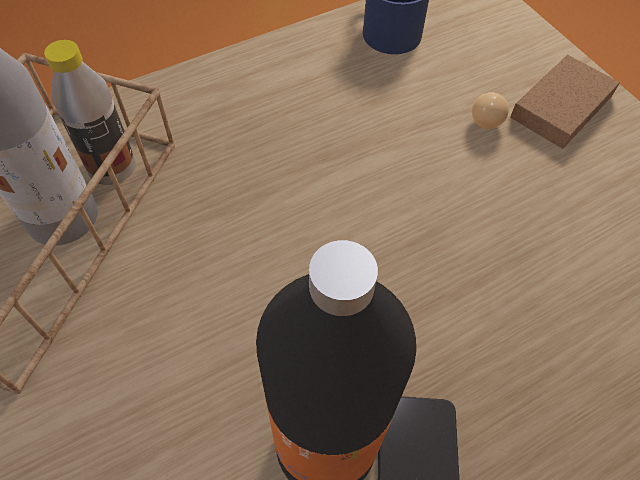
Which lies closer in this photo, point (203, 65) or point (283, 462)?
point (283, 462)

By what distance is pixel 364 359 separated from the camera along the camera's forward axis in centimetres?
28.6

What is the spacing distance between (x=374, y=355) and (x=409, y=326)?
0.138 feet

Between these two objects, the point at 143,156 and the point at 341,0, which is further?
the point at 341,0

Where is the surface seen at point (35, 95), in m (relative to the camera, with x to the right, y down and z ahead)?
(-0.240, -0.122, 0.502)

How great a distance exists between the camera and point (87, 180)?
2.209ft

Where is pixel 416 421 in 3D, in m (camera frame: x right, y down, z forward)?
(0.085, 0.161, 0.526)

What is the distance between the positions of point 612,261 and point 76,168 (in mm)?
561

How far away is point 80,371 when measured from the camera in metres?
0.55

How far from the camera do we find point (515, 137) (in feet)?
2.36

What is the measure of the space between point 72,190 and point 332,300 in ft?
1.38

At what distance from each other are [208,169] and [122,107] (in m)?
0.12

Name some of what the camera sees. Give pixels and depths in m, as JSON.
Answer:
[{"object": "ball", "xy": [490, 110], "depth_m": 0.692}]

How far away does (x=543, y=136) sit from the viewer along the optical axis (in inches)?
28.23

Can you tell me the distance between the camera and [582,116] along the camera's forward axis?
2.312 feet

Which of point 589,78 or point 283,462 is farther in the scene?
point 589,78

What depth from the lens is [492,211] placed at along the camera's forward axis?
65.9 cm

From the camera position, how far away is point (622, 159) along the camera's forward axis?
0.70 metres
